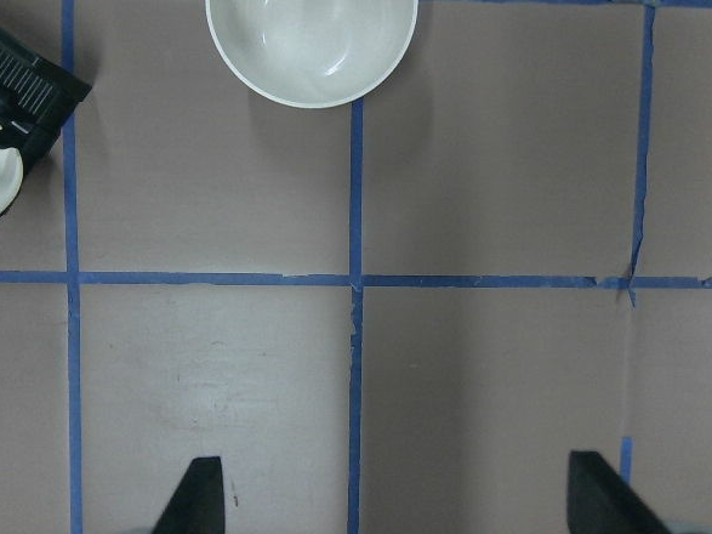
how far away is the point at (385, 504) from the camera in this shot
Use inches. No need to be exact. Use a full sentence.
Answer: Measured from the camera, the point at (385, 504) is 20 inches away.
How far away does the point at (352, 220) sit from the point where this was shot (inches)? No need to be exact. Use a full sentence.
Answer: Looking through the camera, the point at (352, 220) is about 19 inches away.
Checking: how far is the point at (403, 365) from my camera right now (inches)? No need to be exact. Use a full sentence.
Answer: The point at (403, 365) is at a depth of 19 inches.
